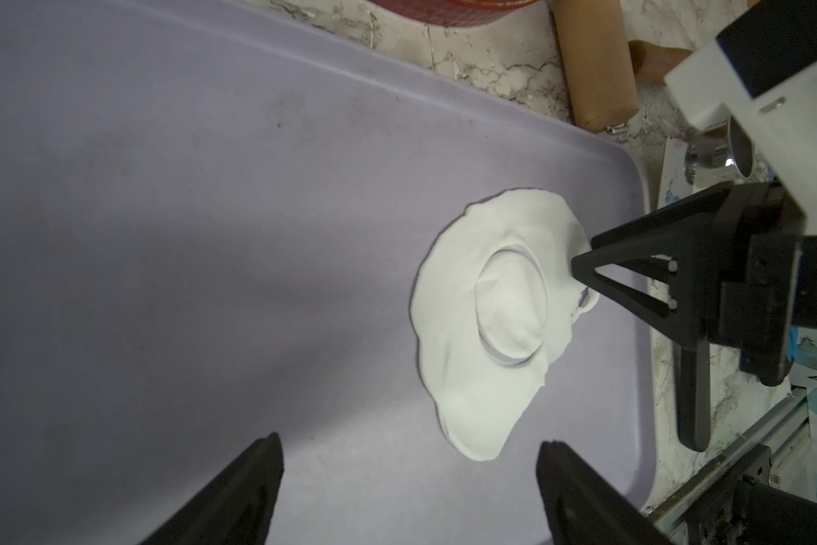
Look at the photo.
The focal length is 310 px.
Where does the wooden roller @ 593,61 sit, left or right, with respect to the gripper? Right.
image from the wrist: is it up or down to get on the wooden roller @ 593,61 Up.
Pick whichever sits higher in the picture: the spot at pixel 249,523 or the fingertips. The fingertips.
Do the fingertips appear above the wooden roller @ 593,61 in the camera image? No.
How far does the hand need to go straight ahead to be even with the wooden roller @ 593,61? 196 mm.
